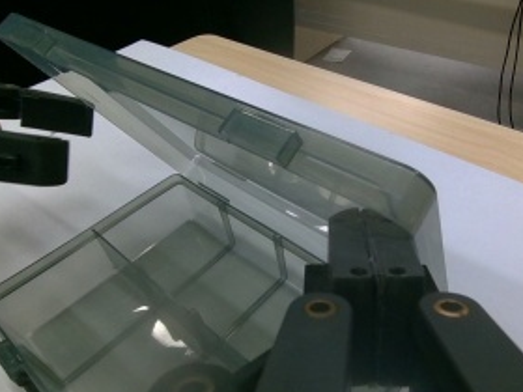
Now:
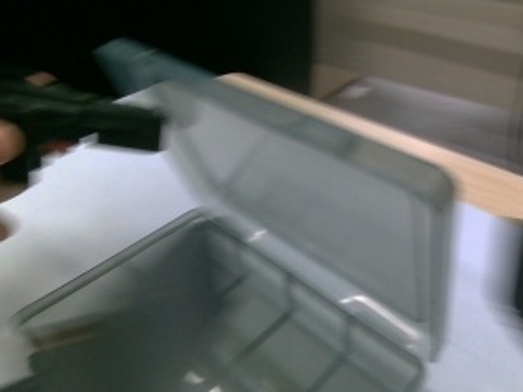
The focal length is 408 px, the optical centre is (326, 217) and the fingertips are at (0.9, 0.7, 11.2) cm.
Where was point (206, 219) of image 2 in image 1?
[186, 184]
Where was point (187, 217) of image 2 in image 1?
[167, 183]
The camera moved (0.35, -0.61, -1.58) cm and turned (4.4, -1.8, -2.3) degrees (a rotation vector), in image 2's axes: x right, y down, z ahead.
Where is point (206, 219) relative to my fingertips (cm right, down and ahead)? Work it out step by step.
Same point in image 1: (186, 184)
Lens distortion: small
Without the rotation = (186, 184) rotated by (-4.4, 1.8, 2.3) degrees = (201, 210)
Disparity in y = 210 − 219 = -9 px, too small to triangulate
Depth by eye ≈ 29.7 cm
Right of the camera = (x − centre x) × depth ÷ focal length = (206 − 326) × 29.7 ÷ 408 = -8.7 cm
Down from the camera = (y − centre y) × depth ÷ focal length = (219 − 217) × 29.7 ÷ 408 = 0.1 cm
Offset = (right, down, depth) − fingertips = (-8.7, 0.1, 29.7) − (0.9, 0.7, 11.2) = (-9.6, -0.6, 18.5) cm
Between the fingers? no
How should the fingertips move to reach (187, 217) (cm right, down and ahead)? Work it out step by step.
Same point in image 1: (167, 183)
Lens distortion: small
Without the rotation = (167, 183) rotated by (-4.4, 1.8, 2.3) degrees = (183, 209)
Disparity in y = 209 − 217 = -8 px, too small to triangulate
Depth by eye ≈ 30.1 cm
Right of the camera = (x − centre x) × depth ÷ focal length = (187 − 326) × 30.1 ÷ 408 = -10.3 cm
Down from the camera = (y − centre y) × depth ÷ focal length = (217 − 217) × 30.1 ÷ 408 = 0.0 cm
Offset = (right, down, depth) − fingertips = (-10.3, 0.0, 30.1) − (0.9, 0.7, 11.2) = (-11.2, -0.7, 18.9) cm
Between the fingers? no
